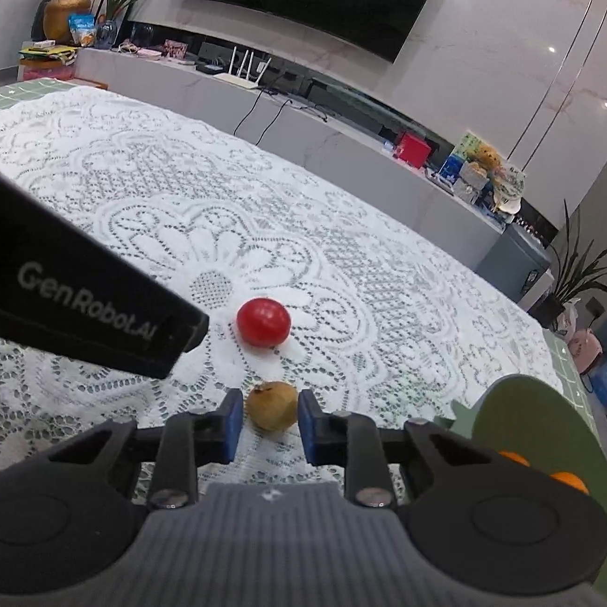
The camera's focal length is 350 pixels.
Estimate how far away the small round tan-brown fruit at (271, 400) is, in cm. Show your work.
Actual size: about 2.7 cm
Edges: (271, 381), (271, 433)
Size in pixels = 433 - 381 = 52 px
Distance = focal length * actual size / size in pixels = 350 * 2.7 / 52 = 18.2 cm
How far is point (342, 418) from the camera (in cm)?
10.5
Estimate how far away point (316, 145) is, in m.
1.367
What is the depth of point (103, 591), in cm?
3.1
